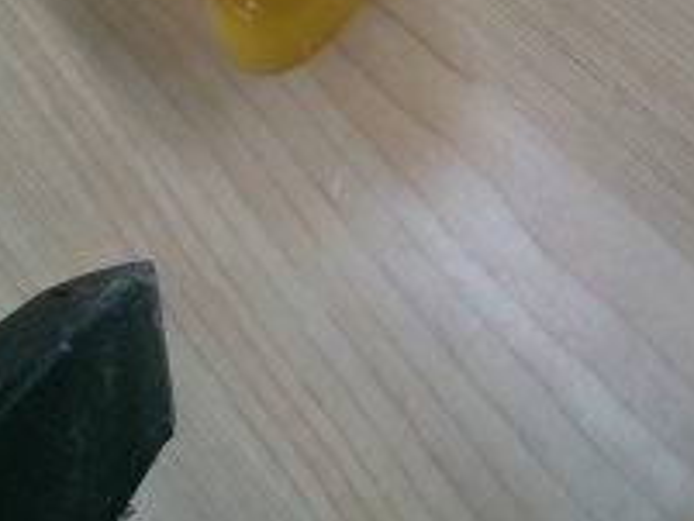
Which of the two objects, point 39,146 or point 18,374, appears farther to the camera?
point 39,146

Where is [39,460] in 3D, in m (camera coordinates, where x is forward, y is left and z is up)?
(0.072, 0.027, -0.018)

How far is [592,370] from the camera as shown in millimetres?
136

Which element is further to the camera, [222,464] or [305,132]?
[305,132]

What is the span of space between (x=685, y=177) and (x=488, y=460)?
0.071 metres

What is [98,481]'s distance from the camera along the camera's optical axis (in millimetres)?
81

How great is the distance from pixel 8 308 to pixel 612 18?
14.6cm

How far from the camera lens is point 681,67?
15.7 cm

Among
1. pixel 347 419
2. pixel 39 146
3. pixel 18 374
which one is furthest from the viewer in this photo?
pixel 39 146

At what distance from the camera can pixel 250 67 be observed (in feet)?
0.588

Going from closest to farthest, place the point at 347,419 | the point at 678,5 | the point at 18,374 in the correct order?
1. the point at 18,374
2. the point at 347,419
3. the point at 678,5

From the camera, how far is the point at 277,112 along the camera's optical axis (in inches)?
6.88

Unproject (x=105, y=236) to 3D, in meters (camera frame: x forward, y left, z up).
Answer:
(0.171, 0.050, 0.005)

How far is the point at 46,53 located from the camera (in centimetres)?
19.6

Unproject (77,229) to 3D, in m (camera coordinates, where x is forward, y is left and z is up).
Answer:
(0.173, 0.057, 0.007)

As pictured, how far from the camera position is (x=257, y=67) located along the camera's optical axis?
17.9 cm

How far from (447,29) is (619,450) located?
0.338 feet

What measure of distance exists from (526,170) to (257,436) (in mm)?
76

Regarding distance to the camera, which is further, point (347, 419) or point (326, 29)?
point (326, 29)

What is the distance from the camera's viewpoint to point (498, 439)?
13.5 centimetres

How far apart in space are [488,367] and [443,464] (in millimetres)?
20

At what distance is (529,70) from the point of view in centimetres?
16.5
